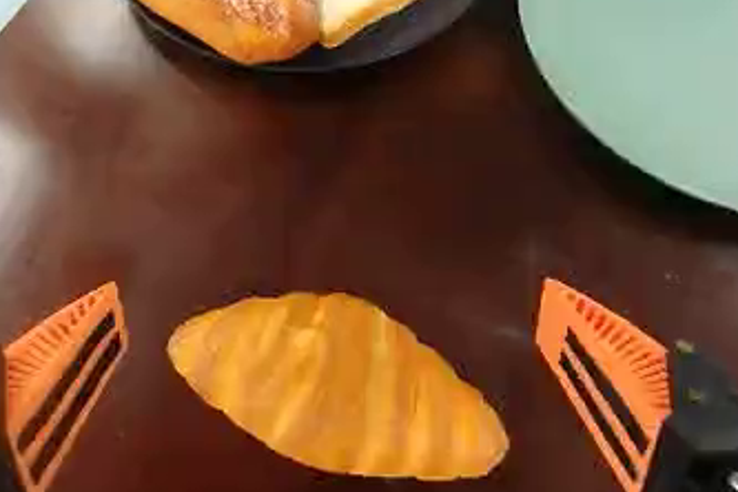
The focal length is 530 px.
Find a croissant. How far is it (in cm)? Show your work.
Location: (318, 375)
Endpoints: (226, 309), (461, 475)
Apparent span = √((461 - 226)² + (475 - 309)²) = 288 px
Actual span ≈ 11.5 cm
Distance = focal length · actual span / apparent span = 530 · 11.5 / 288 = 21.2 cm
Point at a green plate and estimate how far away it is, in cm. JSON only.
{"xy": [721, 27], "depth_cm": 32.8}
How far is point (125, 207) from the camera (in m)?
0.284
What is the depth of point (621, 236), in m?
0.275
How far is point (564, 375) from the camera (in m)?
0.166
